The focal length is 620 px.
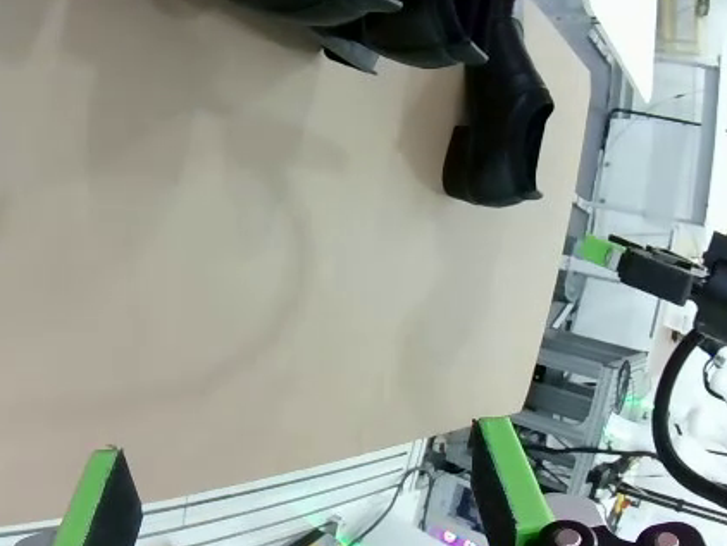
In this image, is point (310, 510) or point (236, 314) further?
point (310, 510)

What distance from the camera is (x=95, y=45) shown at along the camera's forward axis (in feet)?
1.09

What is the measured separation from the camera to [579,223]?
374.1 centimetres

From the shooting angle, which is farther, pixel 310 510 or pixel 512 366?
pixel 512 366

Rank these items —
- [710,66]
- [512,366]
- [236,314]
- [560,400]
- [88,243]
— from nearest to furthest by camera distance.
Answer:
[88,243], [236,314], [512,366], [560,400], [710,66]

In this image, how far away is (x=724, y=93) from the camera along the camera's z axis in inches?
131.64

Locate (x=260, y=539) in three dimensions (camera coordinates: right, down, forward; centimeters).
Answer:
(-13.1, 35.9, 78.1)

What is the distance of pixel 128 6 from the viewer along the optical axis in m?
0.34

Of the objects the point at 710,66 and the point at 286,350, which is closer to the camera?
the point at 286,350

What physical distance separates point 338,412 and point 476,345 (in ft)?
0.95

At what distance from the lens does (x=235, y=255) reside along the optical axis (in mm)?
460

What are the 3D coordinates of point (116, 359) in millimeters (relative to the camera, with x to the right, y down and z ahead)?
(-164, 58, 392)

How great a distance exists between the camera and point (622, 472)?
8.666 ft

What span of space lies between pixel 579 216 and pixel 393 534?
3.16 metres

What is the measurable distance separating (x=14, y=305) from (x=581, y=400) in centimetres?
294.2

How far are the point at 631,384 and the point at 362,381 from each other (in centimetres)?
235.3

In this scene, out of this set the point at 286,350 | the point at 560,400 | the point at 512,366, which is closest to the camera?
the point at 286,350

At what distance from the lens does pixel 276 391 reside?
20.97 inches

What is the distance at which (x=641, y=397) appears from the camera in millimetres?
2701

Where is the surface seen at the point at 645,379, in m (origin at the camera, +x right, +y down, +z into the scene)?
(1.315, 0.488, 2.685)

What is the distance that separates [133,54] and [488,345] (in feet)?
2.14

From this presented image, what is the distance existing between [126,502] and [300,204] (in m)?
0.39

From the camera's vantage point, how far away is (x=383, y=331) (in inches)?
25.40
